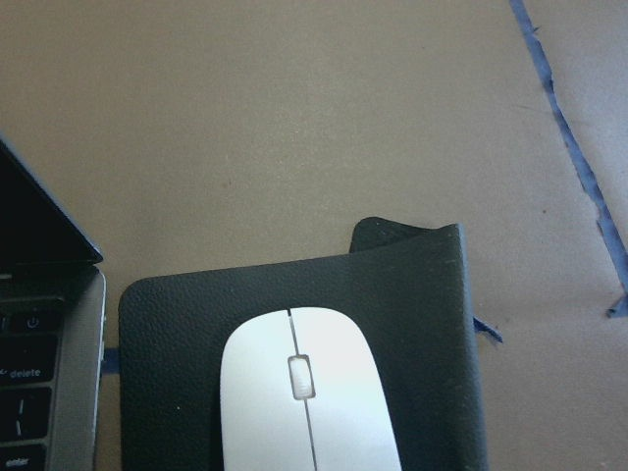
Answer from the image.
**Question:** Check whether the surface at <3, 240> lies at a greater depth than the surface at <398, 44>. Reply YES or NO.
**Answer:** NO.

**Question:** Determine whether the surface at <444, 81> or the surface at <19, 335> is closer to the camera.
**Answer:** The surface at <19, 335>.

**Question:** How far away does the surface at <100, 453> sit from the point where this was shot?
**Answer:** Around 6.4 inches.

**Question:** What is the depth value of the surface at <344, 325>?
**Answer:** Around 6.9 inches.

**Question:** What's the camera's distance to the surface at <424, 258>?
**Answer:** Around 7.8 inches.

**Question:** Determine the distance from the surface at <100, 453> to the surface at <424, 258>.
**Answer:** Around 5.7 inches.

